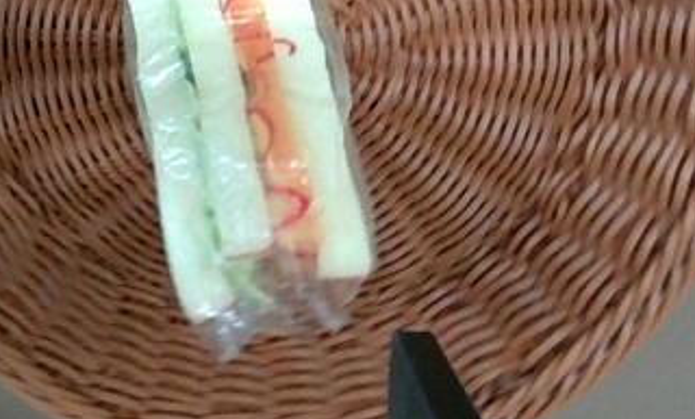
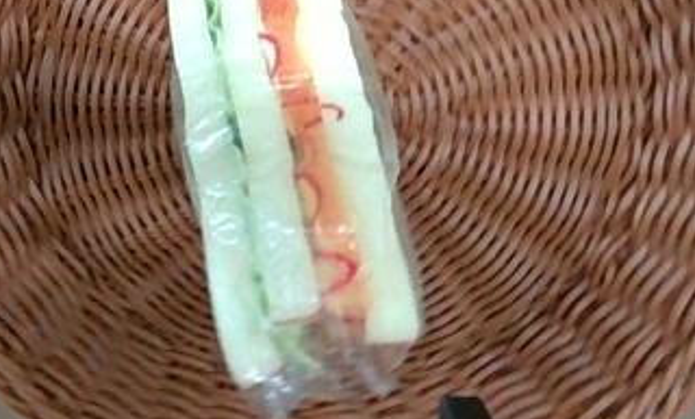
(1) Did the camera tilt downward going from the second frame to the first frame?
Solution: yes
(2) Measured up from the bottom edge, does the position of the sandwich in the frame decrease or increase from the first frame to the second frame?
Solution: decrease
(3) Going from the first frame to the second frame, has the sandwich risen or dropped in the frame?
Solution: dropped
